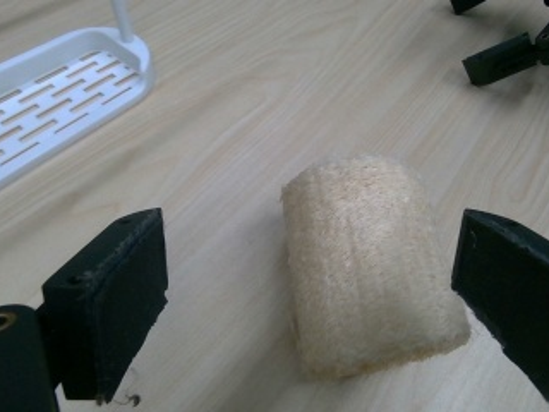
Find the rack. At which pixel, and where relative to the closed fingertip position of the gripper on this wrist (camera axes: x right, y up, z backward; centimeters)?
[19,121], offset (-15.8, 5.7, -10.1)

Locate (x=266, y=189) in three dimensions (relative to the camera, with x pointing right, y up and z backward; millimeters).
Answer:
(-4, 9, -206)

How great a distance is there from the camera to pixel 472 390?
160 millimetres

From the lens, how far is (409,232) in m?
0.13

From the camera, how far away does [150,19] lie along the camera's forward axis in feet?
0.92

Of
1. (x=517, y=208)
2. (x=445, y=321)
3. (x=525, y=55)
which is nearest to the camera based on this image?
(x=445, y=321)

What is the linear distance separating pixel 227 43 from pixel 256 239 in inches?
6.29

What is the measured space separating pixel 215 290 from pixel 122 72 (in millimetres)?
160

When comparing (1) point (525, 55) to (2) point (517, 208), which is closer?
(2) point (517, 208)

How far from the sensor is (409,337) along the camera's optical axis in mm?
111

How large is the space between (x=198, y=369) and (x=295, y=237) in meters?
0.07

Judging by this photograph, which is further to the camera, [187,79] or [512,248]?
[187,79]

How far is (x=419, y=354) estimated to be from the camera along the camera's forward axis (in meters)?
0.11

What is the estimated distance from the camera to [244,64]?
10.26 inches

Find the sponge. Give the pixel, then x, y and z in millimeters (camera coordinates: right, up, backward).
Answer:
(369, 261), at (32, -19, -125)

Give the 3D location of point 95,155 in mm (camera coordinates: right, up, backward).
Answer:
(-100, 28, -209)

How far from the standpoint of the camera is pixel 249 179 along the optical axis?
209mm

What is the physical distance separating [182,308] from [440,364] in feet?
0.39

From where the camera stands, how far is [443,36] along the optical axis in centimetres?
30.2
